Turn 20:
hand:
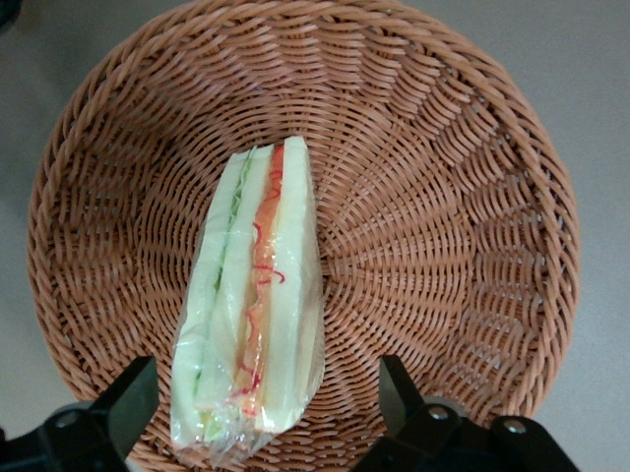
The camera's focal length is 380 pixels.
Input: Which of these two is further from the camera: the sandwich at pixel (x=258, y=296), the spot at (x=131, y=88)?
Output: The spot at (x=131, y=88)
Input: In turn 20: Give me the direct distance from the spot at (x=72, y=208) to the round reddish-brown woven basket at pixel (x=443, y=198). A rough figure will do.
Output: ~8 inches
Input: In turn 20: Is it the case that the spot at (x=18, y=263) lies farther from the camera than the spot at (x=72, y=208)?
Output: Yep
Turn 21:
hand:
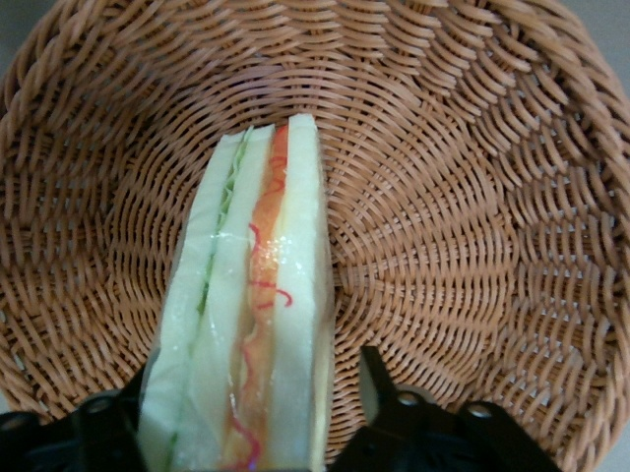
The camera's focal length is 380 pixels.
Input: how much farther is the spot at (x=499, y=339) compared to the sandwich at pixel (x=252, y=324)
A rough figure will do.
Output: ~3 inches
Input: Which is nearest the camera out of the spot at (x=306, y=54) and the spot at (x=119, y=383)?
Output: The spot at (x=306, y=54)
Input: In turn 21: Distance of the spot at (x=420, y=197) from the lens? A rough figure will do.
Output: ~7 inches
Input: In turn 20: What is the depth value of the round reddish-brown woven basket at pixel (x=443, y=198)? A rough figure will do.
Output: ~9 inches
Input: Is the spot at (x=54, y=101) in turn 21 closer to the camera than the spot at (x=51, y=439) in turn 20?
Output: Nope
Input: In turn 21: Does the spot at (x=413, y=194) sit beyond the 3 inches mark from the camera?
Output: Yep
